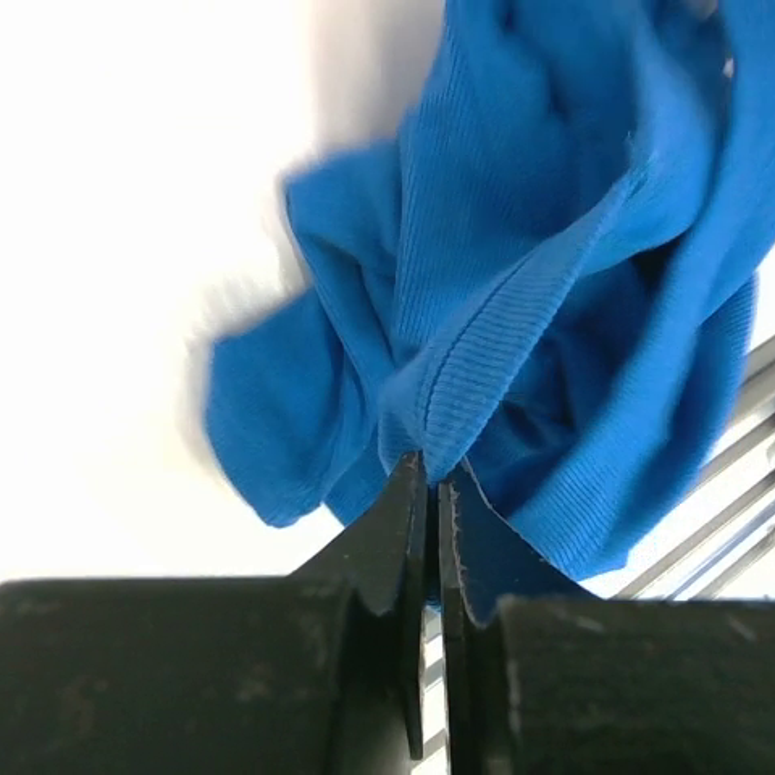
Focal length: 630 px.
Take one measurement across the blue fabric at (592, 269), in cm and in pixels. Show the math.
True size ~ 14.6 cm
Edges: (327, 161), (747, 332)
Size in the image = sqrt((747 - 327)**2 + (332 - 161)**2) = 453 px
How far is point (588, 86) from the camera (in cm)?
17.6
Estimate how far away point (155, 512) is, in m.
0.195
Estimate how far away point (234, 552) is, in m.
0.209
